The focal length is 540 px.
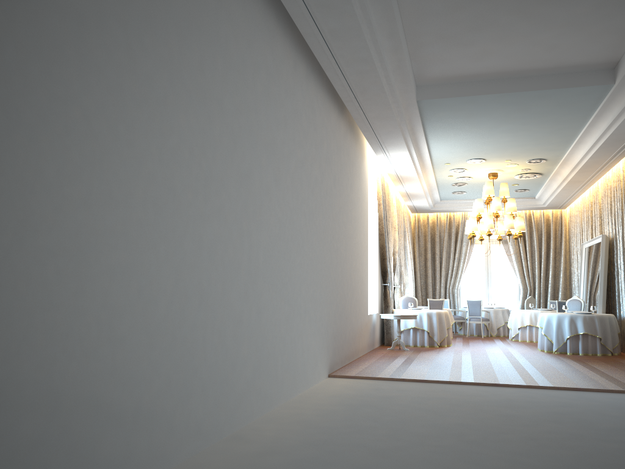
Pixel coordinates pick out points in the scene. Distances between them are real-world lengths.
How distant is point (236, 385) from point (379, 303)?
329 inches

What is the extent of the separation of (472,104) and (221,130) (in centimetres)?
575

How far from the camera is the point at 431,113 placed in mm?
9438

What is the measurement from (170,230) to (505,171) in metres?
11.6

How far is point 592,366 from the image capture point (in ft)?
30.3

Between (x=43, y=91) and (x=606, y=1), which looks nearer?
(x=43, y=91)

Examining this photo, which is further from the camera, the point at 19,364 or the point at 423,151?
the point at 423,151

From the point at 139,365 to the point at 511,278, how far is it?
23.3m

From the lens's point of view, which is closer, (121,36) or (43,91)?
(43,91)

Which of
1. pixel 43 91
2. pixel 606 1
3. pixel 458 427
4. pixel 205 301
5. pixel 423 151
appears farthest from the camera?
pixel 423 151

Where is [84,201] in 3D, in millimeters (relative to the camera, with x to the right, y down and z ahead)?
(-1204, -172, 2859)

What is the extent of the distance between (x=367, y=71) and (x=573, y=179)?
847cm

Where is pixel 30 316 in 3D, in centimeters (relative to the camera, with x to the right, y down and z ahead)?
(-130, 38, 249)

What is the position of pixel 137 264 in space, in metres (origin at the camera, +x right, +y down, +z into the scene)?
(-1.07, 0.18, 3.31)

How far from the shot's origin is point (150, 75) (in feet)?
11.5

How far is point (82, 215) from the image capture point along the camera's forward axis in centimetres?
284

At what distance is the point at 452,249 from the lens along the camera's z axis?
18433mm

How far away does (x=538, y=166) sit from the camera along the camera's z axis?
13068 mm

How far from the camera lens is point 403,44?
6877mm

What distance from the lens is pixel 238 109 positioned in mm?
4862

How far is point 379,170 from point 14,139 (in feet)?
34.9

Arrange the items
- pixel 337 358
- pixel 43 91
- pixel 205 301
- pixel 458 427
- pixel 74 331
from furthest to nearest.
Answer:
1. pixel 337 358
2. pixel 458 427
3. pixel 205 301
4. pixel 74 331
5. pixel 43 91

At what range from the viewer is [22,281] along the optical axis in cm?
245
